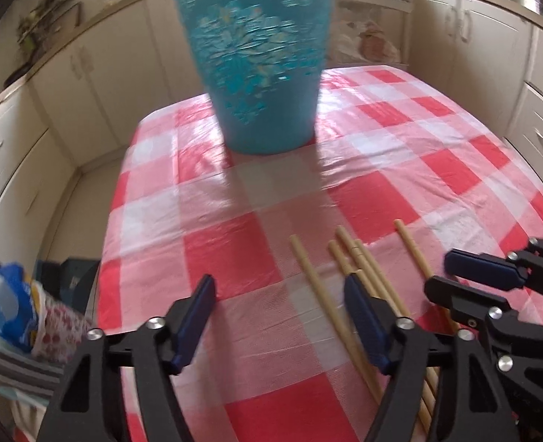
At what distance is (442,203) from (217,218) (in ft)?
0.594

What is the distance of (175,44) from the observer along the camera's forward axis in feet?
2.189

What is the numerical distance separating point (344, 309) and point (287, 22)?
0.179 metres

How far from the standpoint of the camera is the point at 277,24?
10.6 centimetres

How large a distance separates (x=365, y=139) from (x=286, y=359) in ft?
0.671

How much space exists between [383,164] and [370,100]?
141 millimetres

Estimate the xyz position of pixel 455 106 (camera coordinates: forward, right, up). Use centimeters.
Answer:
(24.8, 29.9, 18.7)

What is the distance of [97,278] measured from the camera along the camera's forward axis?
0.632m

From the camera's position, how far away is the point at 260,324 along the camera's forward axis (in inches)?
4.58

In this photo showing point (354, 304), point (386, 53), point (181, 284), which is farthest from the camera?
point (386, 53)

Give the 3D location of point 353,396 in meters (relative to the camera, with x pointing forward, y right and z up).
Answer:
(0.085, 0.041, -0.089)

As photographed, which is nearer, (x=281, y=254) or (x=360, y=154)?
(x=281, y=254)

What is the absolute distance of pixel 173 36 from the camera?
636 millimetres

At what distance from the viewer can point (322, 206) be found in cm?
16.2

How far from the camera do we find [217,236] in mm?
155

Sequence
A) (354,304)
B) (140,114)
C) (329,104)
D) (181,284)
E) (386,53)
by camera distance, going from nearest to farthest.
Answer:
(354,304) < (181,284) < (329,104) < (386,53) < (140,114)

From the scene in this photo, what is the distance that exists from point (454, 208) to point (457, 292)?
94mm

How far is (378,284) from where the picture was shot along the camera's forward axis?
12.1 centimetres

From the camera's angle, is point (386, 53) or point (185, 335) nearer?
point (185, 335)

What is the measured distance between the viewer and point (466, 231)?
0.131 meters

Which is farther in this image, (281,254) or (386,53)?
(386,53)

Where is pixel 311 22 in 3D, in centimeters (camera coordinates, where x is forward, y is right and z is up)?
(11.1, 2.6, 13.5)

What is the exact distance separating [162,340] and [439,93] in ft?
1.583
